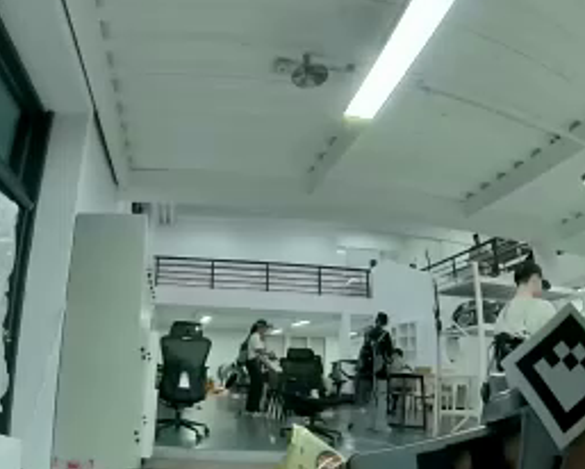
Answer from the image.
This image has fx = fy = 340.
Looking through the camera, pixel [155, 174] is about 3.412 m away.
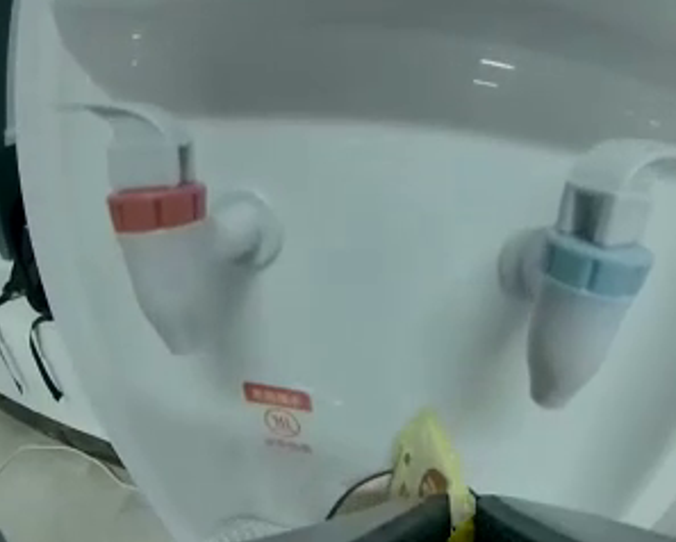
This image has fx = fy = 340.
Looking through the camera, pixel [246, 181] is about 0.127 m away.
